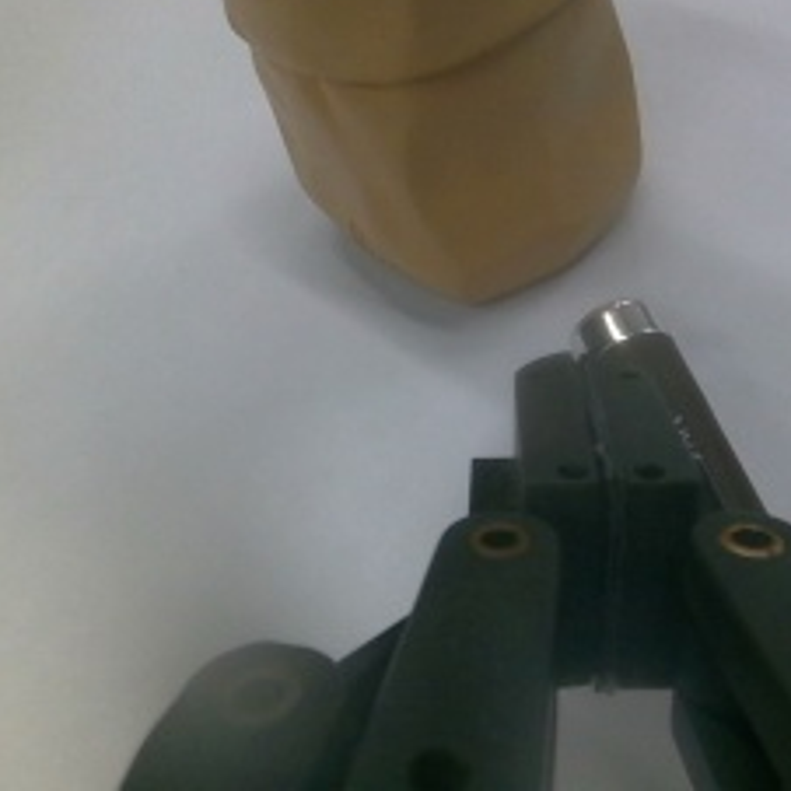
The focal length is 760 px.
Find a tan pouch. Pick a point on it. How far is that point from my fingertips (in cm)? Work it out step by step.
Where the fingertips would meet: pixel (569, 414), depth ≈ 11.2 cm
Tan pouch: pixel (442, 57), depth ≈ 12.5 cm
Ahead = object depth - fingertip depth = 12.5 - 11.2 = 1.3 cm
Right of the fingertips ≈ -2.0 cm
Down from the fingertips ≈ -5.8 cm
Total distance = sqrt(ahead^2 + right^2 + down^2) = sqrt(1.3^2 + (-2.0)^2 + (-5.8)^2) = 6.3 cm
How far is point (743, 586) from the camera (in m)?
0.064
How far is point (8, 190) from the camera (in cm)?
23.3
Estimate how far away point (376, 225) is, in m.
0.161
